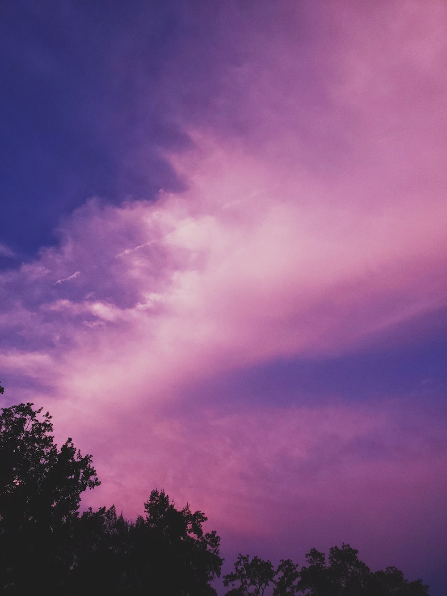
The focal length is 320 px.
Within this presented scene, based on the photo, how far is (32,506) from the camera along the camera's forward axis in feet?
104

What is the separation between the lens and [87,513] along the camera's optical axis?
42.9 metres

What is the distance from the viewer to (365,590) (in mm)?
58781

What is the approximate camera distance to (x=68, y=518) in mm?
34625

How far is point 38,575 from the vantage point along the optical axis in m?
30.5

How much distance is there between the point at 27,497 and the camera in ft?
104

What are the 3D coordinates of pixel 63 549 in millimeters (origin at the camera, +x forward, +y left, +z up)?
(34125, 17278, -27133)

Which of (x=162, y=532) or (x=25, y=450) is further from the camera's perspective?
(x=162, y=532)

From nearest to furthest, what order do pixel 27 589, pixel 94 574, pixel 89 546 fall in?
pixel 27 589, pixel 94 574, pixel 89 546

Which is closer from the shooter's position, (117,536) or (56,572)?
(56,572)

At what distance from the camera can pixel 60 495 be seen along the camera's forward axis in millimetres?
33594

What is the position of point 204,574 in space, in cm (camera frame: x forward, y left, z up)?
(4922, 302, -4296)

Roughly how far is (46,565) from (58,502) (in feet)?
17.5

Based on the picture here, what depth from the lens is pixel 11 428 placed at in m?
31.0

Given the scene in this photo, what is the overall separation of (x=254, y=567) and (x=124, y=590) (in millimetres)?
47770

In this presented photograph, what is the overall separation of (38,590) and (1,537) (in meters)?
6.26

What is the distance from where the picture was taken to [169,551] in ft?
149

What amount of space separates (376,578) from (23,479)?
280ft

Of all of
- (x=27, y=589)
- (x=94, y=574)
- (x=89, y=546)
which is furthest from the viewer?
(x=89, y=546)

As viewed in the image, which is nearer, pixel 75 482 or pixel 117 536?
pixel 75 482

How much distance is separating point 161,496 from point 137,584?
1063 centimetres

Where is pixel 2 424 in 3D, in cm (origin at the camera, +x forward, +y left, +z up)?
(3067, 2146, -1230)

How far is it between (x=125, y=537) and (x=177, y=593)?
457 inches
